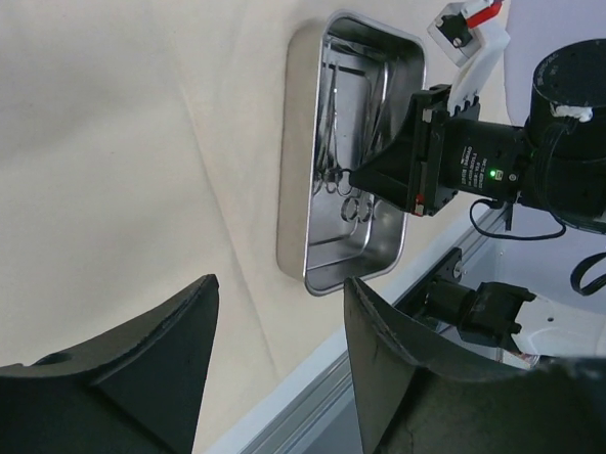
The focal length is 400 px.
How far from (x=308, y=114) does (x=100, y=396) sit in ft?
0.94

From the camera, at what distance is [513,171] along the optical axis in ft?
0.94

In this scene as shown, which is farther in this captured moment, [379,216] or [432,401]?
[379,216]

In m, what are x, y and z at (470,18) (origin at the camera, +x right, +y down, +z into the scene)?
(0.112, -0.139, 0.272)

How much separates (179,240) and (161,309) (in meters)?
0.20

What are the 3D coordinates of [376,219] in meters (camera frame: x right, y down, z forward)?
(0.085, -0.009, 0.470)

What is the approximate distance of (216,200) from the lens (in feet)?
1.04

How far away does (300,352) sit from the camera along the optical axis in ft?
1.42

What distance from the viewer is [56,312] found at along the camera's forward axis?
24.8 cm

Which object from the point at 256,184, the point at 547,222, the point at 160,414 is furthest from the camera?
the point at 547,222

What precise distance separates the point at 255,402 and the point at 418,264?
1.003 ft

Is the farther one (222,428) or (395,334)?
(222,428)

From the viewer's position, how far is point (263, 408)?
1.348ft

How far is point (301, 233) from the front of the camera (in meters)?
0.34

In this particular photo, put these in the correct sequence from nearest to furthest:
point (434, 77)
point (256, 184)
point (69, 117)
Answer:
1. point (69, 117)
2. point (256, 184)
3. point (434, 77)

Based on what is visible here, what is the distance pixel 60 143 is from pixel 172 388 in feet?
0.64

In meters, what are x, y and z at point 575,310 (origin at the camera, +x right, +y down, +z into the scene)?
(0.324, 0.099, 0.476)

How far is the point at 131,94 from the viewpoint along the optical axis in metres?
0.25

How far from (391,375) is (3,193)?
234 mm

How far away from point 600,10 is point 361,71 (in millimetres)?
424

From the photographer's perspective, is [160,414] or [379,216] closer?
[160,414]

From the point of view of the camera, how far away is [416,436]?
0.06 metres

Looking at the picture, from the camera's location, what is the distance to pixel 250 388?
39.0 centimetres
